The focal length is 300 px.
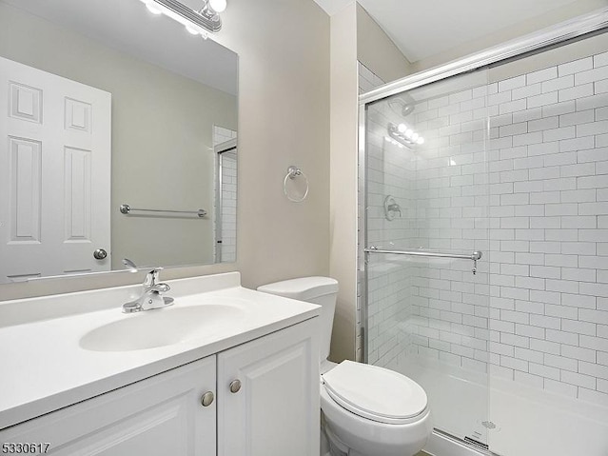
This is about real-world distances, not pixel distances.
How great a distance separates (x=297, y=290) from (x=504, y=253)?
1.70 m

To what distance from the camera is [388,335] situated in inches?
78.7

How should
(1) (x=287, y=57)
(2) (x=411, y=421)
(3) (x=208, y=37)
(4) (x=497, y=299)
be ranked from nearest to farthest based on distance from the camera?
(2) (x=411, y=421), (3) (x=208, y=37), (1) (x=287, y=57), (4) (x=497, y=299)

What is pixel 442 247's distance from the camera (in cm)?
179

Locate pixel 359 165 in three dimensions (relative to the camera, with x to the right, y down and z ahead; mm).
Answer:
(356, -404, 1947)

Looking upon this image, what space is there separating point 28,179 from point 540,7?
2932 mm

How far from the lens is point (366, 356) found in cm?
192

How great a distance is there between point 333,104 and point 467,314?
5.20ft

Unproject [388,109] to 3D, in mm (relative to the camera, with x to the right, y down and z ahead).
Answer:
(537, -754, 1916)

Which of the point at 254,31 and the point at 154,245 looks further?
the point at 254,31

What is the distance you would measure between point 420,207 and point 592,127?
1205 mm

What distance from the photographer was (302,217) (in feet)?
5.98

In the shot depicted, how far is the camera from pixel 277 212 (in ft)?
5.42

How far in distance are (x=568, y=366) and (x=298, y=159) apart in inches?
85.9

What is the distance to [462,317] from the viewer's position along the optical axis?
1.82 meters

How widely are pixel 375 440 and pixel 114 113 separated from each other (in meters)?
1.53

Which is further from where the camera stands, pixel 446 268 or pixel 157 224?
pixel 446 268

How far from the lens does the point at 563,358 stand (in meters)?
1.97

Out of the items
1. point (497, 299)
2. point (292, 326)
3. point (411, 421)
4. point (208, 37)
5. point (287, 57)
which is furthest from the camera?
point (497, 299)

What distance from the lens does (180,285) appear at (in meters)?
1.20

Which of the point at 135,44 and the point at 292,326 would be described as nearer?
the point at 292,326

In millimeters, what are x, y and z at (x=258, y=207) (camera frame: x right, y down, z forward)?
(-232, -107, 1542)

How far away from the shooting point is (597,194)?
190 cm
